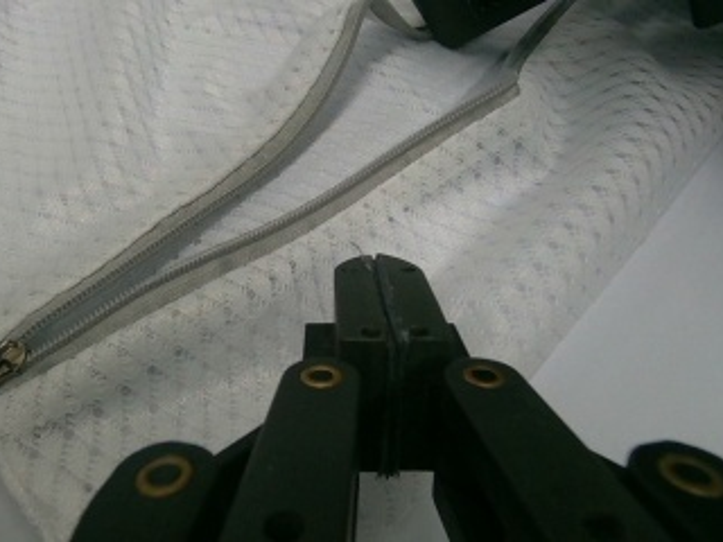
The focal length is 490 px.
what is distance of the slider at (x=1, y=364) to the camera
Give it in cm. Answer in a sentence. The distance between the lens and the slider at (x=1, y=364) is 8.1 cm.
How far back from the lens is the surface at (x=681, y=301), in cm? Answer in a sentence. In this image, the depth of the surface at (x=681, y=301) is roughly 12.5 cm.
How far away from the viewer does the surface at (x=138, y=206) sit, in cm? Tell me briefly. The surface at (x=138, y=206) sits 12.2 cm from the camera.
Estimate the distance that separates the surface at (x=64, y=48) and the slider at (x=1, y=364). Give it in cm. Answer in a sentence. Measured point to point, the surface at (x=64, y=48) and the slider at (x=1, y=364) are 11.6 cm apart.
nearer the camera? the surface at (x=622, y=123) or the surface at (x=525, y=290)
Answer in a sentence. For the surface at (x=622, y=123) versus the surface at (x=525, y=290), closer to the camera is the surface at (x=525, y=290).
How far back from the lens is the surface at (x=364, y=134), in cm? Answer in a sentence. The distance from the camera to the surface at (x=364, y=134) is 13.8 cm.
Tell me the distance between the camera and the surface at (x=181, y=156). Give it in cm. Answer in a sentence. The camera sees the surface at (x=181, y=156) at a depth of 13.3 cm.
